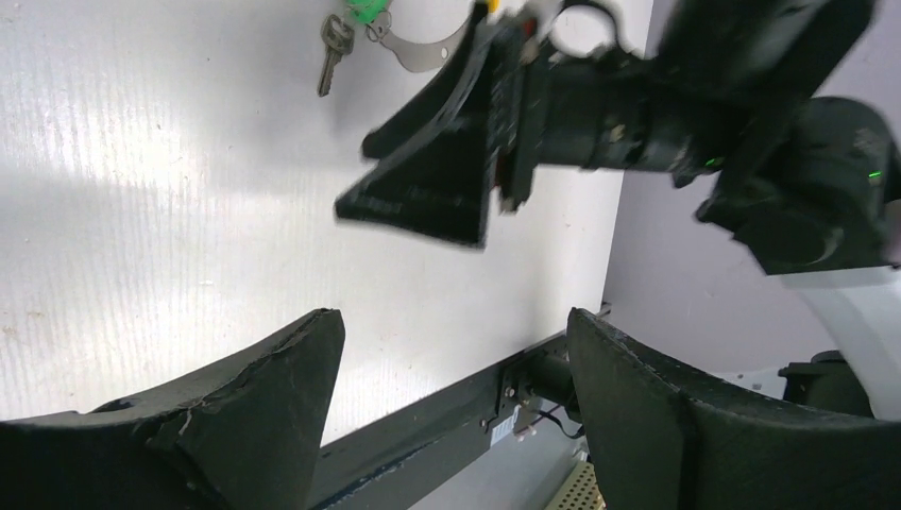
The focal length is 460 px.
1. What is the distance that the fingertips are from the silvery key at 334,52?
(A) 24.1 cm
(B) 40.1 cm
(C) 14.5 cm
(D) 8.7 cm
A
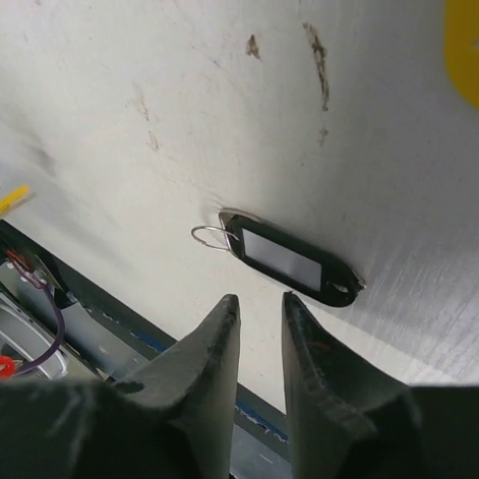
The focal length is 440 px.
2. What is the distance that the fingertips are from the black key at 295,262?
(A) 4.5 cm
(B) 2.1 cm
B
